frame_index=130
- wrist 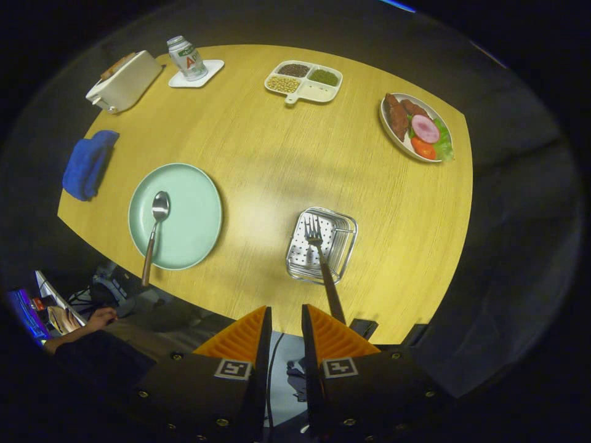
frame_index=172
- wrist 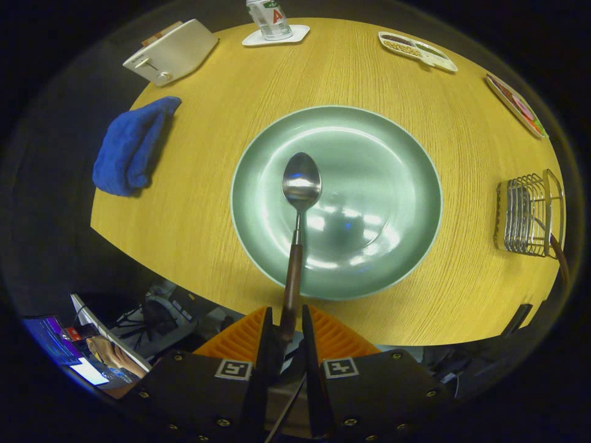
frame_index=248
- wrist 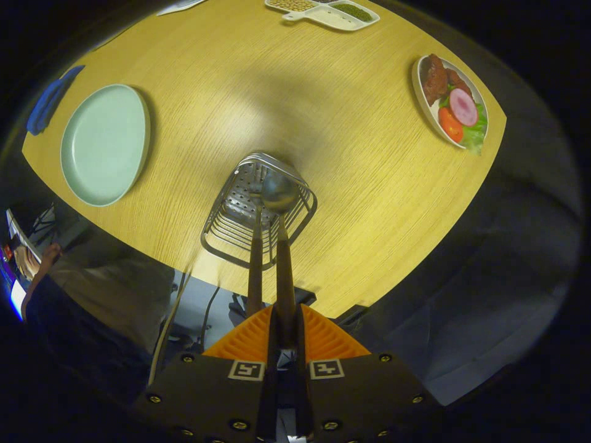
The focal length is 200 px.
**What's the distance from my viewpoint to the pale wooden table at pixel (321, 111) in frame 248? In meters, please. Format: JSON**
{"answer_m": 0.207}

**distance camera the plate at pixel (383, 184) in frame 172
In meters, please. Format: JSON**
{"answer_m": 0.188}

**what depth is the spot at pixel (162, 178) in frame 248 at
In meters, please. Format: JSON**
{"answer_m": 0.225}

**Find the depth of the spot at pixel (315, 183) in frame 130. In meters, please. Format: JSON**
{"answer_m": 0.341}

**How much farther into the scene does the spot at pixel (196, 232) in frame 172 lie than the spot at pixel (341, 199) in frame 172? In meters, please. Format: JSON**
{"answer_m": 0.042}

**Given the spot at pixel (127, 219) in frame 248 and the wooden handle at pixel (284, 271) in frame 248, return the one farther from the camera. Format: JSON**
{"answer": "spot at pixel (127, 219) in frame 248"}

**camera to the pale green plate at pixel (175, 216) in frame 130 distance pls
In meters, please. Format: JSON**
{"answer_m": 0.324}

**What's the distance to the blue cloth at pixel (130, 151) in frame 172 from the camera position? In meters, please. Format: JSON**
{"answer_m": 0.203}

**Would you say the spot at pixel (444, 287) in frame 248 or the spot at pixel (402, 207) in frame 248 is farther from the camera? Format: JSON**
{"answer": "spot at pixel (444, 287) in frame 248"}

